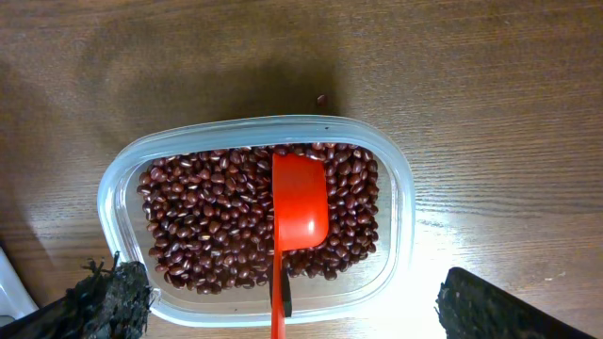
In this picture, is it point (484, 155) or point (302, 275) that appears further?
point (484, 155)

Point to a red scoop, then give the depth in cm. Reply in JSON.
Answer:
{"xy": [301, 203], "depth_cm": 15.9}

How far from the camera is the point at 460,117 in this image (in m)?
0.210

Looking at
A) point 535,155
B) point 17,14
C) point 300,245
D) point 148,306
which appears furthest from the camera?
point 535,155

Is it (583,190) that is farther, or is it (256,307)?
(583,190)

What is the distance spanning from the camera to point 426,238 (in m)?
0.246

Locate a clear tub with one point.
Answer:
(119, 179)

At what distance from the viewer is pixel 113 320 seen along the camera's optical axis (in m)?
0.079

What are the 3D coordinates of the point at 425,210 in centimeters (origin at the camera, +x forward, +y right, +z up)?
(23.7, 9.8, -3.2)

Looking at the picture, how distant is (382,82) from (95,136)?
20.3cm

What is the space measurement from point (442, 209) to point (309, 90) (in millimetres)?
138

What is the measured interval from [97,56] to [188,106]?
65 millimetres

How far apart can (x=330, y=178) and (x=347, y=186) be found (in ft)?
0.040

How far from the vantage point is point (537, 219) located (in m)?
0.240

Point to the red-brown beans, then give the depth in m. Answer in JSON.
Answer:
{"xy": [208, 217], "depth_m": 0.179}

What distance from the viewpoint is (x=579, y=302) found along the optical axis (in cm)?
27.1

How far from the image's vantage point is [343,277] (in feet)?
0.627

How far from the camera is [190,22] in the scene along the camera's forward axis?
0.622 feet

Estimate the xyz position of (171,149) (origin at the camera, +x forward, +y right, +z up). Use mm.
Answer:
(144, -60, 9)

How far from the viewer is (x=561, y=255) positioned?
9.96 inches
